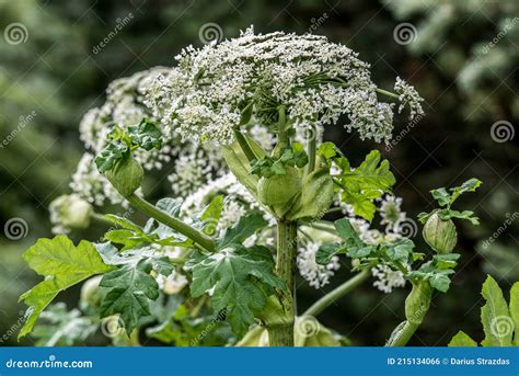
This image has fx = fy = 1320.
(1) The white flower umbel @ <270, 87>: how long? No need to be exact. Write numbers in words.
Solution: thirty-seven centimetres
